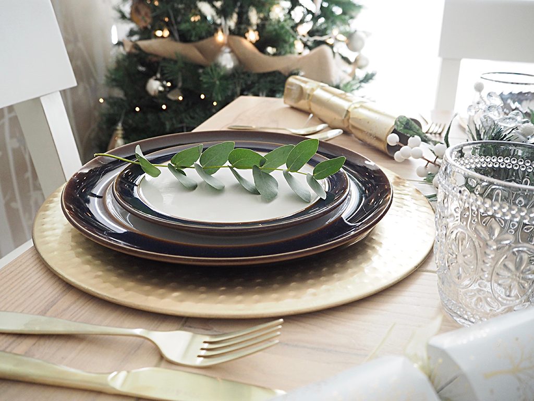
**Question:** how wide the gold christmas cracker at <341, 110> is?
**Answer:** 4.8 centimeters

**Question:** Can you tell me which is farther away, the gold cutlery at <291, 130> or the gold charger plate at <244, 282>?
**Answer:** the gold cutlery

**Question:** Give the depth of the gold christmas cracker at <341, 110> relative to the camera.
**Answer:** 96.4 centimeters

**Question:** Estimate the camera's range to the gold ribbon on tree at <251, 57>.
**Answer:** 172.0 centimeters

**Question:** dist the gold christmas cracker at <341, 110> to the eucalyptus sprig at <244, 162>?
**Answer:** 32.3 centimeters

